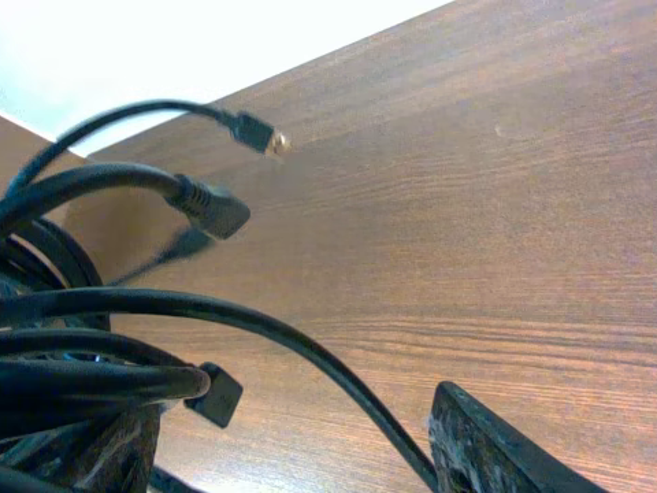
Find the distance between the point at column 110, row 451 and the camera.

Looks like 67 mm.

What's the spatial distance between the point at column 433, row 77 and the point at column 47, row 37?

I'd say 580 mm.

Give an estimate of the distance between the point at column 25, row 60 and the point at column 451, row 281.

Roughly 759 mm.

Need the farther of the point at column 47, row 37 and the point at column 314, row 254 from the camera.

My answer is the point at column 47, row 37.

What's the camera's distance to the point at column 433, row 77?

I'd say 517 mm.

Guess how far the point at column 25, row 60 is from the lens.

Close to 701 mm.

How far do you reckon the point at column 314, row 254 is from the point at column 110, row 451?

That's roughly 460 mm.

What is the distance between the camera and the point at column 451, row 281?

Depth: 425 mm.

